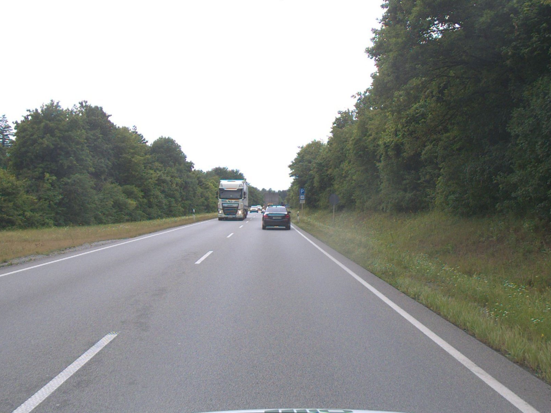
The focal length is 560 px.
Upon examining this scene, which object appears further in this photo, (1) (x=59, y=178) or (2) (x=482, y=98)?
(1) (x=59, y=178)

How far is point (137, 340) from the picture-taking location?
6.30 metres

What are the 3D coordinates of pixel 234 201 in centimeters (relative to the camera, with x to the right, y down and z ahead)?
(-426, -49, 5737)

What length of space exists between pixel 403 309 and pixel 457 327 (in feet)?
4.09

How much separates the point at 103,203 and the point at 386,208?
32807 millimetres

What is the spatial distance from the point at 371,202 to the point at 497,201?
18361 millimetres

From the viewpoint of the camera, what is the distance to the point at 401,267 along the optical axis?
42.6 ft

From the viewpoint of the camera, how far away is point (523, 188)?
45.4ft

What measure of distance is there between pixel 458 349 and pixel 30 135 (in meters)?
51.1

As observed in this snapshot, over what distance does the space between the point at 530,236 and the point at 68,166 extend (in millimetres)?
44093

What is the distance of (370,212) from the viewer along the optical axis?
39.5 m

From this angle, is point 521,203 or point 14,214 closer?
point 521,203

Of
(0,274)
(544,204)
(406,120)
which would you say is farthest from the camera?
(406,120)

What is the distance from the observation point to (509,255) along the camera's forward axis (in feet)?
46.5

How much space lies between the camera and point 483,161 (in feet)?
57.4

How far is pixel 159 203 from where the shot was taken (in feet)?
263

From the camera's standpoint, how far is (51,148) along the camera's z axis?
163 feet

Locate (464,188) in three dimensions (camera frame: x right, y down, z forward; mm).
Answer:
(6981, -645, 20535)

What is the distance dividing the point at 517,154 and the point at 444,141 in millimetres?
8352

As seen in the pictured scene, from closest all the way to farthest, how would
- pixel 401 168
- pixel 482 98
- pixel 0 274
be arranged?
1. pixel 0 274
2. pixel 482 98
3. pixel 401 168

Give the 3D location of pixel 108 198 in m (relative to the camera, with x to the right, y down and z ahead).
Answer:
(-17.86, -0.81, 59.67)

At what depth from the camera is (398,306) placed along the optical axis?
8513 millimetres

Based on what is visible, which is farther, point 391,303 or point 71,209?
point 71,209
